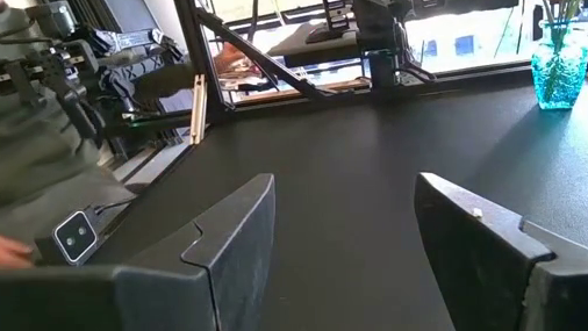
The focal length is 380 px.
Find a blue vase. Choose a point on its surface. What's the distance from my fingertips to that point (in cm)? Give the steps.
Where the fingertips would meet: pixel (351, 188), depth ≈ 10.9 cm
Blue vase: pixel (561, 55), depth ≈ 53.0 cm
Forward = object depth - fingertip depth = 53.0 - 10.9 = 42.1 cm
Right of the fingertips ≈ 34.0 cm
Down from the fingertips ≈ -11.6 cm
Distance = sqrt(forward^2 + right^2 + down^2) = sqrt(42.1^2 + 34.0^2 + (-11.6)^2) = 55.3 cm
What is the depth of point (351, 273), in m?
0.327
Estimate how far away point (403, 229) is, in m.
0.369
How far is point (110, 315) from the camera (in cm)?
3.6
